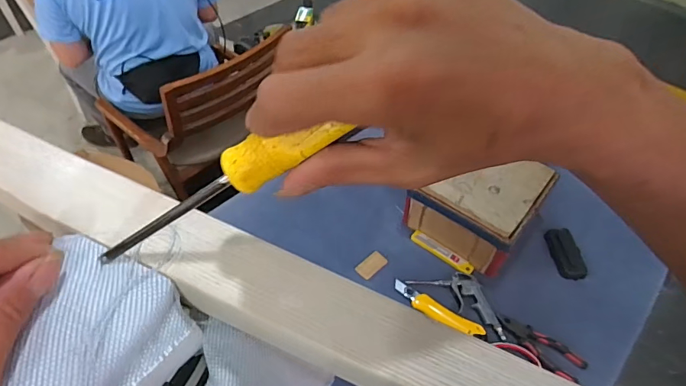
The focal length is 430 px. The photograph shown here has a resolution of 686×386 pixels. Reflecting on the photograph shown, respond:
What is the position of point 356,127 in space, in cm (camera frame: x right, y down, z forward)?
(0.6, -2.9, 18.7)

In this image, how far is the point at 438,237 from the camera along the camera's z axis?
858mm

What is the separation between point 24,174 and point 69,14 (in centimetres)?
128.8

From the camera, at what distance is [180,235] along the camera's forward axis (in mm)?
236

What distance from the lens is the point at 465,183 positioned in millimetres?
828

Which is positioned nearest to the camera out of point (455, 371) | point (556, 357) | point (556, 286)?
point (455, 371)

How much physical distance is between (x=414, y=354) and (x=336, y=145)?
0.11 m

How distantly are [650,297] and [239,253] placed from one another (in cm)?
75.9

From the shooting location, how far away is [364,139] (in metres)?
0.19

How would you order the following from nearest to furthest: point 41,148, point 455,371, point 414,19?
point 414,19, point 455,371, point 41,148

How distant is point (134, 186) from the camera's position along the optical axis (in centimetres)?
25.7

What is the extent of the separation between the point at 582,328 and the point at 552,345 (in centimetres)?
11.6

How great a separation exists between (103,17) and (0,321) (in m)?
1.37

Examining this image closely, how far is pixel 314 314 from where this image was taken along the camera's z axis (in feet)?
0.72

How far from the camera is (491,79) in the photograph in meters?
0.14

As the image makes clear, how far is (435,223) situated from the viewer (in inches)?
32.90

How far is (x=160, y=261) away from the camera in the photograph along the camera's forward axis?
22.7 centimetres

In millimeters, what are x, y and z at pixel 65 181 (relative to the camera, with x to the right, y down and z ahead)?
(-161, -6, 249)

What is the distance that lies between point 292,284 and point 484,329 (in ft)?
2.04

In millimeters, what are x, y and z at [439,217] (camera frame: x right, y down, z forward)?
(185, 47, 820)

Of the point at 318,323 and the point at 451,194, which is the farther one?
the point at 451,194

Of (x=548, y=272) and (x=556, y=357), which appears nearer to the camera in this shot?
(x=556, y=357)

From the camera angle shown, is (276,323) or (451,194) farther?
(451,194)
